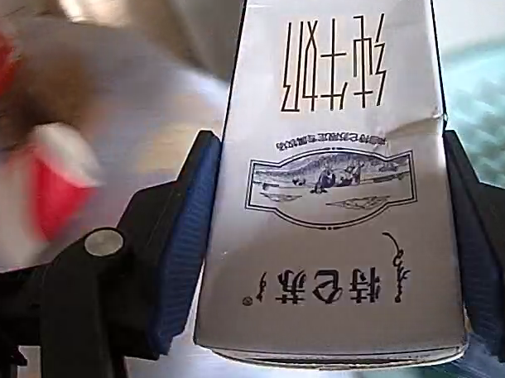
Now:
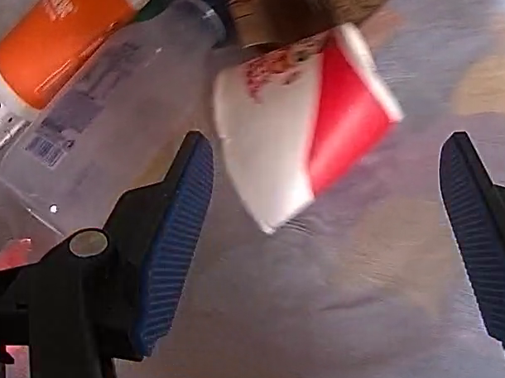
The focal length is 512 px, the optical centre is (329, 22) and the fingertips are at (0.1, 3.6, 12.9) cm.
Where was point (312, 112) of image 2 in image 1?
[35, 194]
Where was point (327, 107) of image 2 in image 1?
[42, 188]
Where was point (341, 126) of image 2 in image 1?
[51, 200]
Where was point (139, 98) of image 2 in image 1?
out of view
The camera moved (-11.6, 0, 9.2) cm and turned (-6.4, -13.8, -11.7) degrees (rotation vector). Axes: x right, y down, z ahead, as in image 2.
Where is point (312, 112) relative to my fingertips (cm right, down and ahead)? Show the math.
In image 1: (35, 194)
Lens distortion: too large to triangulate
Estimated depth ≈ 20.3 cm
Right of the camera = (x - centre x) · depth / focal length = (312 - 329) · 20.3 / 512 = -0.7 cm
Down from the camera = (y - centre y) · depth / focal length = (112 - 22) · 20.3 / 512 = 3.6 cm
Offset = (right, down, depth) - fingertips = (-0.7, 3.6, 20.3) - (0.1, 3.6, 12.9) = (-0.8, 0.0, 7.4) cm
Between the fingers? no
